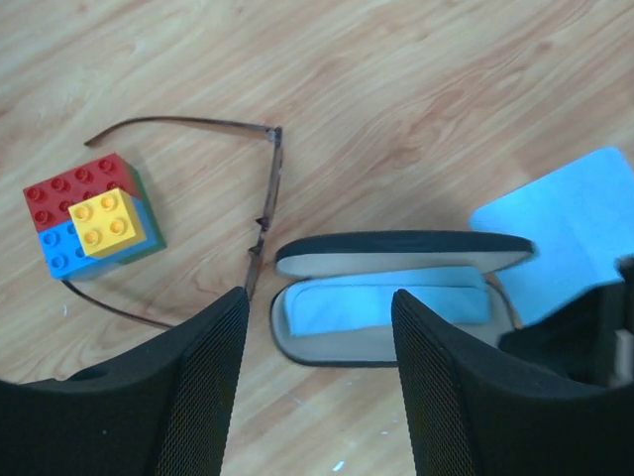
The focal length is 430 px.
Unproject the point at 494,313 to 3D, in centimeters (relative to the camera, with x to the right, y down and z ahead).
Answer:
(12.3, 5.3, 29.4)

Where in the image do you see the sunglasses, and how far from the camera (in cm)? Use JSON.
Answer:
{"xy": [274, 178], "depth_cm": 31.9}

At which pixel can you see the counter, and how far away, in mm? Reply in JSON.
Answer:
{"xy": [447, 89], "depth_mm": 332}

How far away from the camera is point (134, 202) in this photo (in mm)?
277

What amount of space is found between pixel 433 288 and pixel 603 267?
0.137 meters

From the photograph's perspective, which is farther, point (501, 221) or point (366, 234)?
point (501, 221)

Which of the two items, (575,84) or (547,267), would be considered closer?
(547,267)

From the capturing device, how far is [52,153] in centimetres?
32.0

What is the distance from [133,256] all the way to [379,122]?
0.670 ft

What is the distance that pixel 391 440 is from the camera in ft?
0.951

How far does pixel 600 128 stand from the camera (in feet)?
1.076

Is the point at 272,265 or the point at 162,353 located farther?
the point at 272,265

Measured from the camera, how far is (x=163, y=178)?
0.318m

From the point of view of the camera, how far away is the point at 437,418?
0.089 m

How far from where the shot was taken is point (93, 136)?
0.323 metres

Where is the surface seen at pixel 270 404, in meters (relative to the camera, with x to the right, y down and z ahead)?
(-0.032, 0.114, 0.293)

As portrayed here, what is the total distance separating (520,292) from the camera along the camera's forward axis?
307 mm

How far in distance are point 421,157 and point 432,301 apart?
111 millimetres

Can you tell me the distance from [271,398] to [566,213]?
0.253 m
